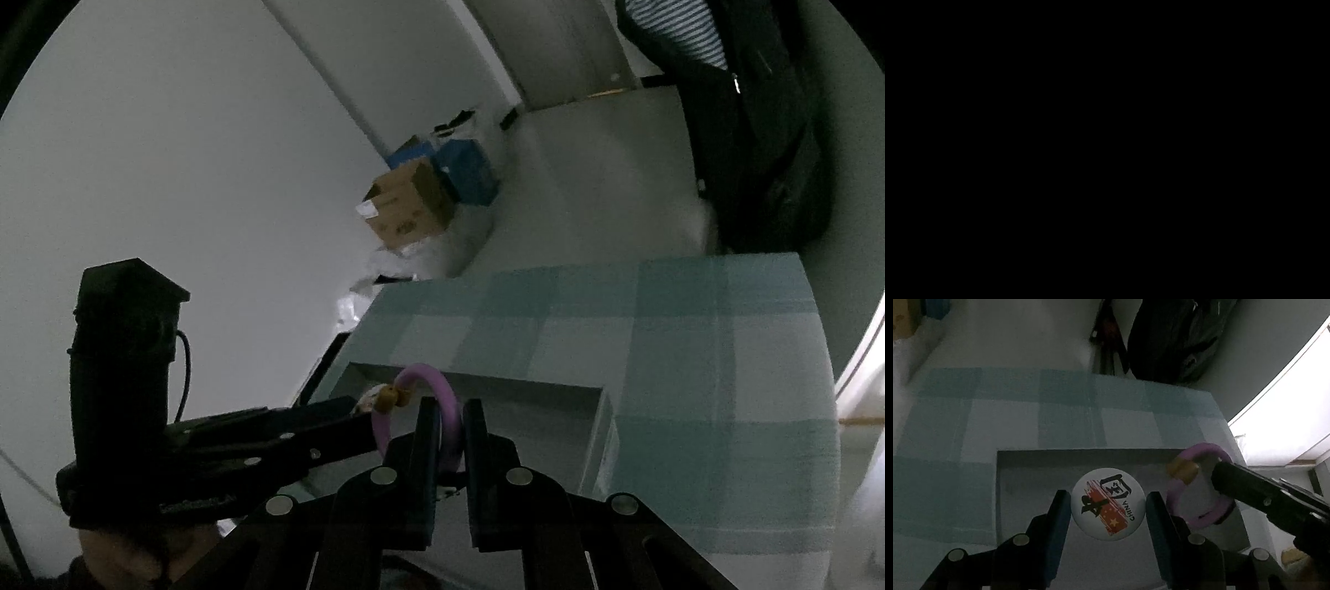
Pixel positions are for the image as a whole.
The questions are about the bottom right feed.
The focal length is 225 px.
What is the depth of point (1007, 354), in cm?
78.3
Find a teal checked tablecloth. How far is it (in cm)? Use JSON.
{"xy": [963, 432], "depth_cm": 17.2}
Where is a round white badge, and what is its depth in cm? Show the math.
Position in the image: (1108, 507)
Opposite edges: (1106, 467), (1110, 541)
Size in the image = √((1110 - 1106)² + (541 - 467)²) = 74 px
Physical size ≈ 3.8 cm
Depth = focal length · physical size / size in the image = 225 · 3.8 / 74 = 11.6 cm
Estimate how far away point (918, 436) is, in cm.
15.0
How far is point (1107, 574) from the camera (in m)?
0.149
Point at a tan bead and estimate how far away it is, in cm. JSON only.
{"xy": [1182, 469], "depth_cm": 11.0}
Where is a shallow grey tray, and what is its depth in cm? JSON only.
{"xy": [1035, 486], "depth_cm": 16.1}
